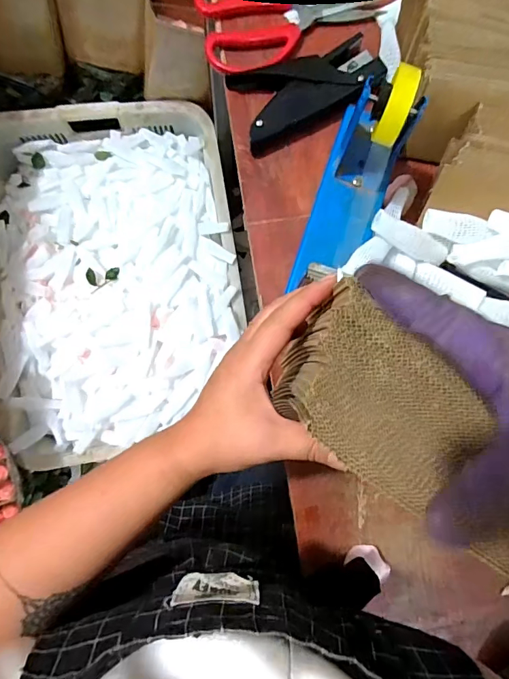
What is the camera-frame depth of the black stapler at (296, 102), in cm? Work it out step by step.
Opposite edges: (251, 125), (386, 75)
Real span across the line of sight ~ 14.1 cm
Apparent span = sqrt((386 - 251)**2 + (125 - 75)**2) = 144 px
Focal length ~ 430 px
Distance from the camera = focal length * real span / apparent span = 430 * 14.1 / 144 = 42.1 cm
